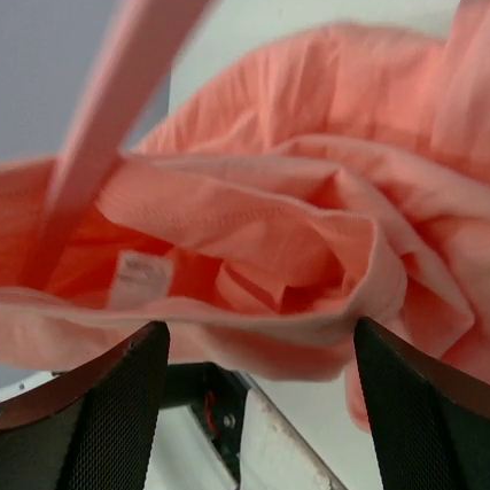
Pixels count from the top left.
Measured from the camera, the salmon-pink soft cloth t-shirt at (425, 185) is 6.3 in away.
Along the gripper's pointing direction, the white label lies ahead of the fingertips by 1.3 in.
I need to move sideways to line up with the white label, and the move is 1.9 in to the left.
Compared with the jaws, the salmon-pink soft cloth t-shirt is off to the right.
